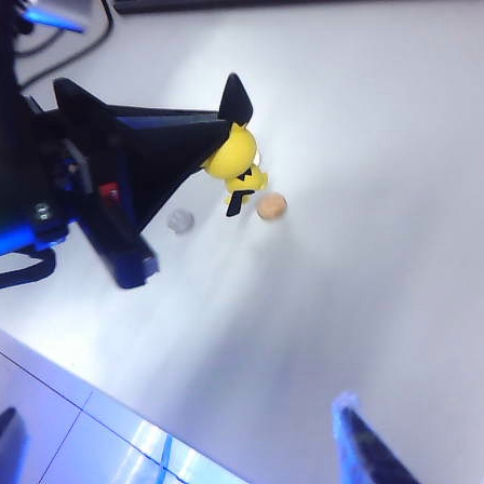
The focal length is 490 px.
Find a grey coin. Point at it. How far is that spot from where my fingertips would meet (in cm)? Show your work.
Where the fingertips would meet: at (180, 414), depth ≈ 9.6 cm
Grey coin: at (180, 220), depth ≈ 34.1 cm
Ahead = object depth − fingertip depth = 34.1 − 9.6 = 24.5 cm
Right of the fingertips ≈ -2.3 cm
Down from the fingertips ≈ -3.9 cm
Total distance = √(ahead² + right² + down²) = √(24.5² + (-2.3)² + (-3.9)²) = 24.9 cm
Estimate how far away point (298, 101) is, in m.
0.359
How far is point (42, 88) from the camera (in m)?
0.466
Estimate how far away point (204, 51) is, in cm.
41.7
